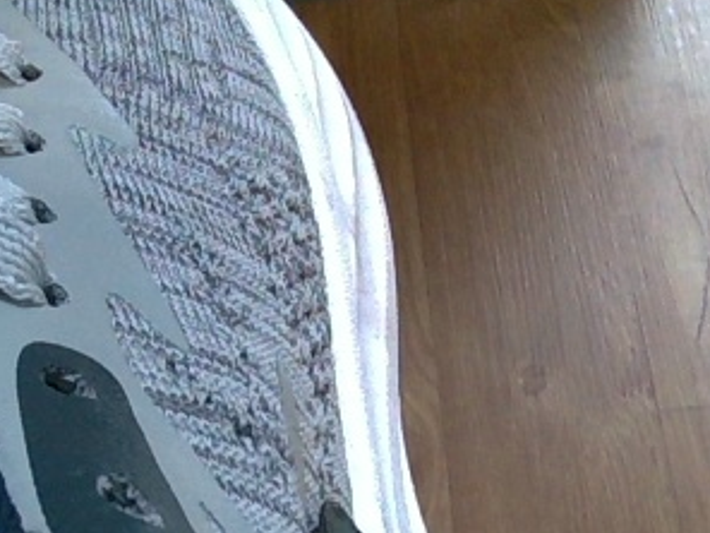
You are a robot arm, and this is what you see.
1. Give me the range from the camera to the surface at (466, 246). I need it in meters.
0.629
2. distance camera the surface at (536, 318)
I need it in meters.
0.601
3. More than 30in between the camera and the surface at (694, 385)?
no
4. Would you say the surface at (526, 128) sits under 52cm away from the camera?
no
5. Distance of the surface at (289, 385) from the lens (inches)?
3.8
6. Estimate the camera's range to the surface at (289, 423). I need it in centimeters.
9.0
